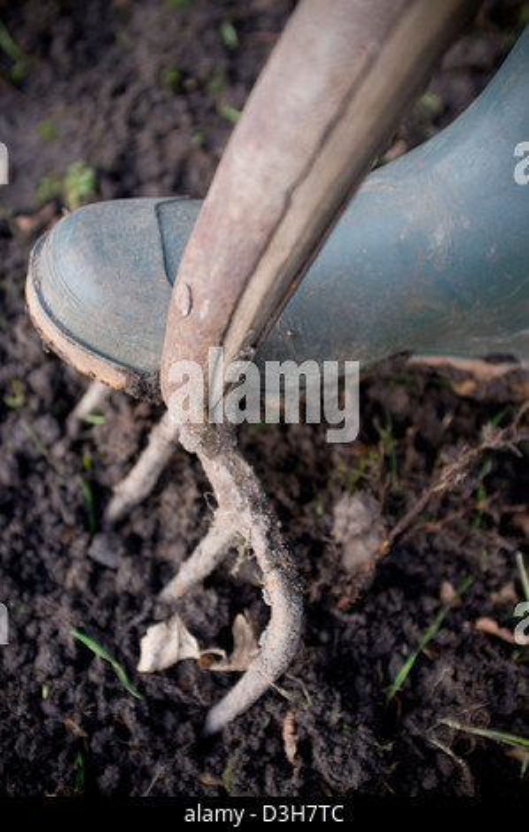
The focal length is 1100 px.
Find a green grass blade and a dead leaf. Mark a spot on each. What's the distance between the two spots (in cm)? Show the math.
Green grass blade: at (425, 641), depth ≈ 61.9 cm
Dead leaf: at (188, 647), depth ≈ 60.1 cm
Difference across the image ≈ 13.2 cm
Depth difference = 61.9 - 60.1 = 1.8 cm
Distance = sqrt(difference across the image^2 + depth difference^2) = sqrt(13.2^2 + 1.8^2) = 13.3 cm
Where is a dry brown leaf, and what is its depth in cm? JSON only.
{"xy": [167, 645], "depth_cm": 60.1}
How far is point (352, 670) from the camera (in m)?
0.611
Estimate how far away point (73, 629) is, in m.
0.603
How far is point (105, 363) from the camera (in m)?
0.542
